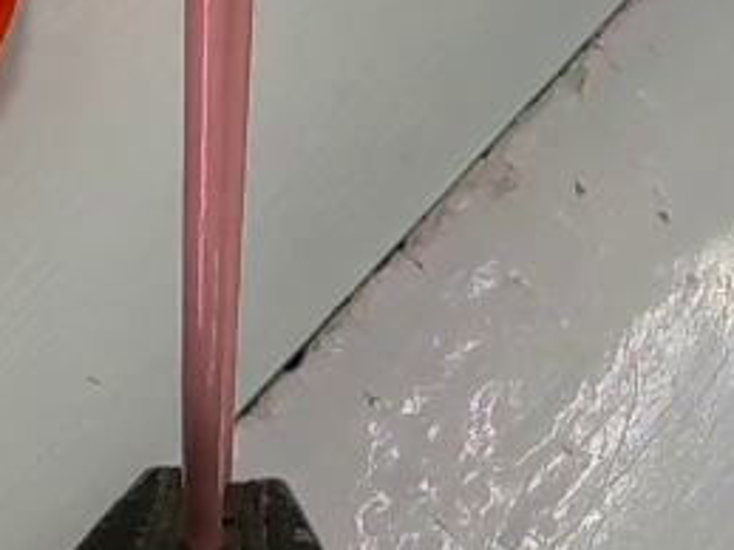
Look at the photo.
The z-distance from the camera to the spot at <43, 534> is 33.3 cm.
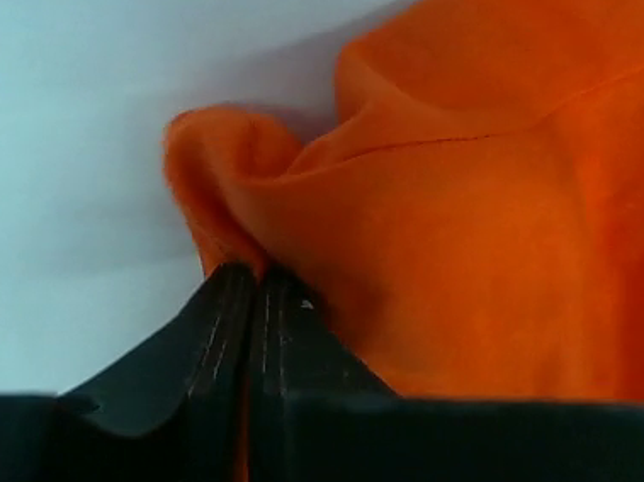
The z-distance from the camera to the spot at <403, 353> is 13.8 cm.
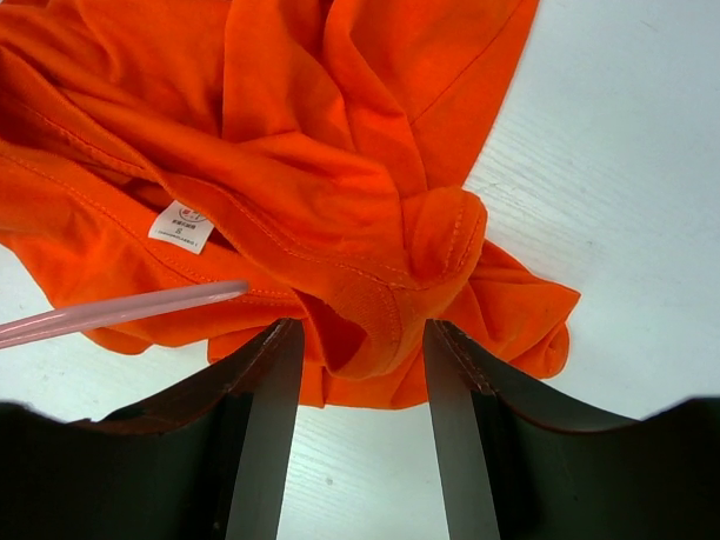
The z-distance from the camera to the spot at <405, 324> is 16.3 cm.
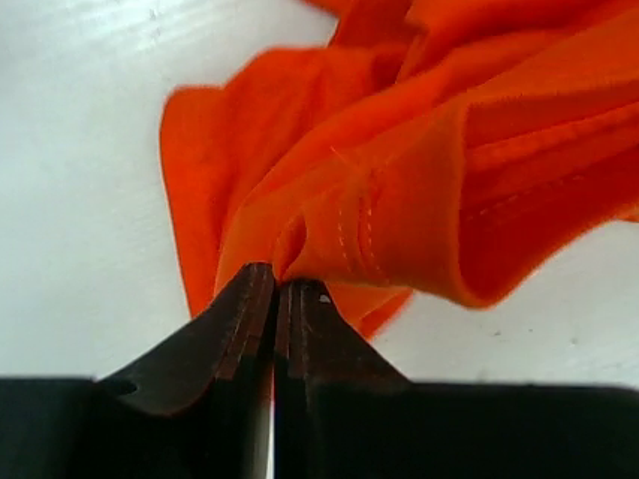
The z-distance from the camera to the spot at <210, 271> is 24.4 cm.
